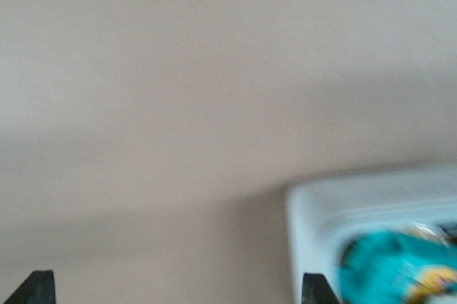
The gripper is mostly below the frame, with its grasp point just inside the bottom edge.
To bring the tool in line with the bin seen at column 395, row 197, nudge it right.
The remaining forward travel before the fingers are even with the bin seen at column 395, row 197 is 0.110 m.
